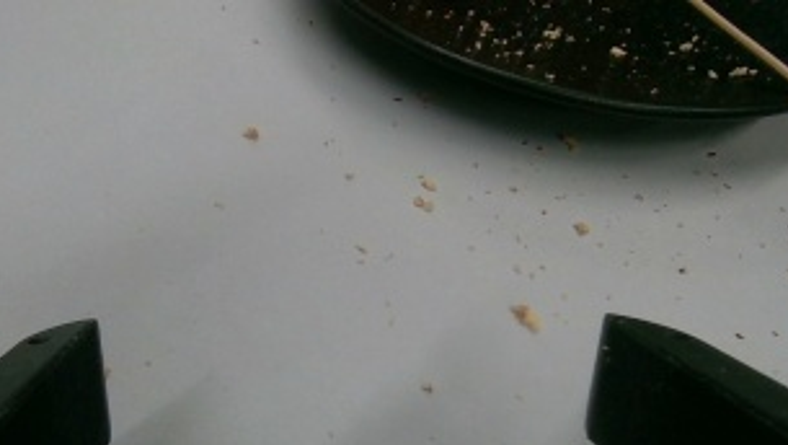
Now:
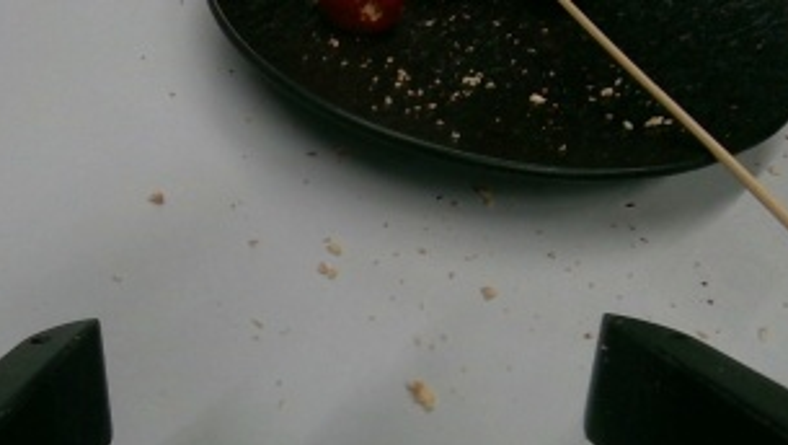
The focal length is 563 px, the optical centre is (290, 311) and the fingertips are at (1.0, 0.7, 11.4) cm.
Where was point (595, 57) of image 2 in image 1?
[671, 16]
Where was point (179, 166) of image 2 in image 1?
[269, 106]
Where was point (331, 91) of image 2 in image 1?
[423, 32]
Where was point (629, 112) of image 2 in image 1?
[710, 65]
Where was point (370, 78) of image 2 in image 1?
[456, 27]
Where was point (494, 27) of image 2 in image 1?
out of view
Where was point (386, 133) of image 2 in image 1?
[481, 68]
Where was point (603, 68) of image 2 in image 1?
[678, 27]
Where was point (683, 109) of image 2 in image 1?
[772, 55]
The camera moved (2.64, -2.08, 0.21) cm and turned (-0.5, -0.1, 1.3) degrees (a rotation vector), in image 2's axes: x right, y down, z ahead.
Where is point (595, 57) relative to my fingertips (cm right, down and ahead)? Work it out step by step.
Match in image 1: (671, 16)
Lens distortion: small
With the camera's turn undone = (671, 16) rotated by (0.5, 0.1, -1.3) degrees = (667, 1)
Disparity in x = 667 - 595 = 72 px
Pixels from centre = 667 - 290 = 377 px
Depth = (focal length * move right - pixels from centre * move ahead) / disparity = (563 * 2.64 - 377 * 0.21) / 72 = (1486.32 - 79.17) / 72 = 1407.15 / 72 = 19.5 cm
Right of the camera ~ 10.7 cm
Down from the camera ~ -8.9 cm
From the fingertips = (right, down, depth) - fingertips = (10.7, -8.9, 19.5) - (1.0, 0.7, 11.4) = (9.7, -9.6, 8.1) cm
Is that point where the fingertips would close? no
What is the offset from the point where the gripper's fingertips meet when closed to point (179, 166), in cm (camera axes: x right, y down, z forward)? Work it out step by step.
Match in image 1: (269, 106)
Lens distortion: small
With the camera's turn undone = (269, 106) rotated by (0.5, 0.1, -1.3) degrees = (265, 101)
Disparity in x = 265 - 179 = 86 px
Pixels from centre = 265 - 290 = -25 px
Depth = (focal length * move right - pixels from centre * move ahead) / disparity = (563 * 2.64 - (-25) * 0.21) / 86 = (1486.32 - (-5.25)) / 86 = 1491.57 / 86 = 17.3 cm
Right of the camera = (x - centre x) * depth / focal length = (179 - 290) * 17.3 / 563 = -3.4 cm
Down from the camera = (y - centre y) * depth / focal length = (166 - 311) * 17.3 / 563 = -4.5 cm
From the fingertips = (right, down, depth) - fingertips = (-3.4, -4.5, 17.3) - (1.0, 0.7, 11.4) = (-4.4, -5.2, 5.9) cm
Is that point where the fingertips would close? no
